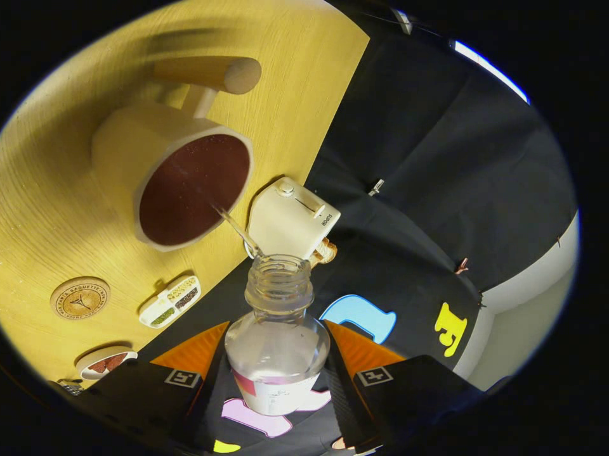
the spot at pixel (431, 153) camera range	64.4 cm.
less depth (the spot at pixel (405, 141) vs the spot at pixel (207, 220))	The spot at pixel (207, 220).
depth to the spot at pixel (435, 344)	65.2 cm.
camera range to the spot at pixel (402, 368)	6.4 cm.
